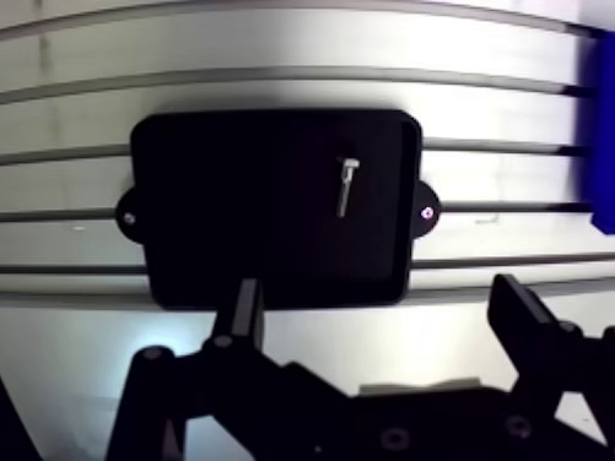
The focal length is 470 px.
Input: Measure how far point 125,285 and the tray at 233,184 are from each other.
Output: 13.4 cm.
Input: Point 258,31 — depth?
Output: 29.4 cm.
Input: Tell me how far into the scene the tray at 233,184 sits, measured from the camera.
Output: 32.5 cm.
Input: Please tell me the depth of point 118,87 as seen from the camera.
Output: 30.7 cm.
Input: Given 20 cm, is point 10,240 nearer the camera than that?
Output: No.
